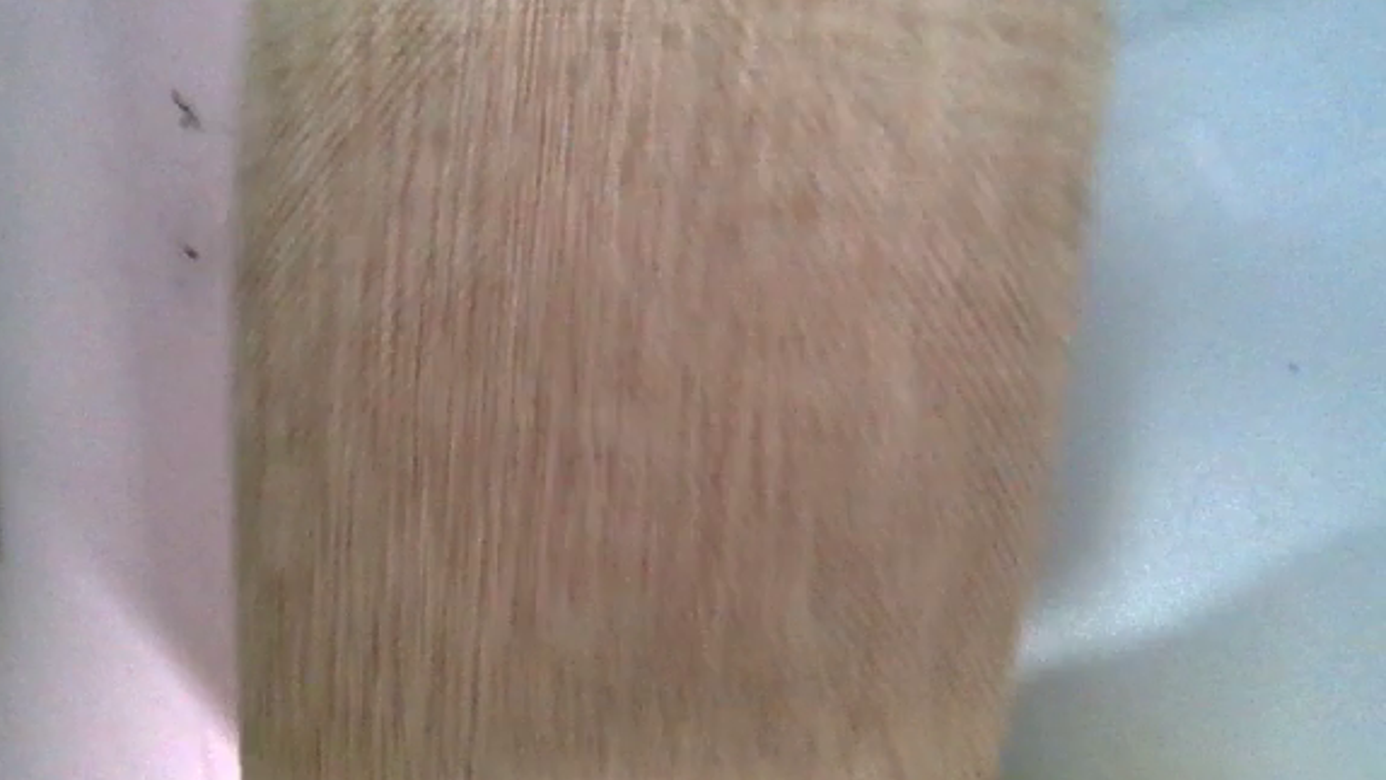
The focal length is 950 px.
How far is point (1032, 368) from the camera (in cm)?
6.6
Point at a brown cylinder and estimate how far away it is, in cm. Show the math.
Pixel: (660, 515)
Edge pixels: (237, 490), (1041, 490)
Span in the image = 1041 − 237 = 804 px
Real span ≈ 5.8 cm
Depth = focal length × real span / span in the image = 950 × 5.8 / 804 = 6.9 cm
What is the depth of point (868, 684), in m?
0.071
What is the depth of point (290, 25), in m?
0.063
